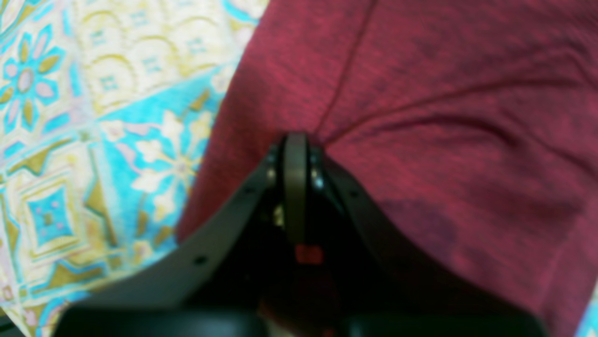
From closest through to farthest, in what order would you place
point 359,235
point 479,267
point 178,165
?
point 359,235
point 479,267
point 178,165

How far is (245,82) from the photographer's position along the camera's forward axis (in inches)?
5.15

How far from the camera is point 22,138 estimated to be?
0.493ft

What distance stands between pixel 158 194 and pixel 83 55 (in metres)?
0.09

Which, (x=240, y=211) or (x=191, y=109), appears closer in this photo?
(x=240, y=211)

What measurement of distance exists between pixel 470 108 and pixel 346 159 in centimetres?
6.0

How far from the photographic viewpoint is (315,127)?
12.7cm

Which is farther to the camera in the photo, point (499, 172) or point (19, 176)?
point (19, 176)

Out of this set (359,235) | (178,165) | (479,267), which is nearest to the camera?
(359,235)

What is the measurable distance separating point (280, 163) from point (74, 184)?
0.13m

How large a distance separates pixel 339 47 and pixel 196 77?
0.08 meters

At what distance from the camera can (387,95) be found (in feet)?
0.40

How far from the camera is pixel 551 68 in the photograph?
0.11 m

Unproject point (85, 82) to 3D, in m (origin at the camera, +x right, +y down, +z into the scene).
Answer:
(-0.122, -0.050, 0.145)

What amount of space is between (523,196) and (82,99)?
23.0 cm

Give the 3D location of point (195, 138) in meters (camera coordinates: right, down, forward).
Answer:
(-0.055, -0.016, 0.136)

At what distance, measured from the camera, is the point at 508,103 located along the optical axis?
0.11 meters

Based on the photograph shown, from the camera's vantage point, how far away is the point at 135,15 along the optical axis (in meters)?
0.14

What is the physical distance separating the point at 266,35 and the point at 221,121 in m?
0.05

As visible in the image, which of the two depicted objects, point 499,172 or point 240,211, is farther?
point 499,172

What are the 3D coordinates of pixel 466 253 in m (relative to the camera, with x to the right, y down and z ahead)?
(0.075, 0.038, 0.114)

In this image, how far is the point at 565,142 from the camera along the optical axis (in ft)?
0.36

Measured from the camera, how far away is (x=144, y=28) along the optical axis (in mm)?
139
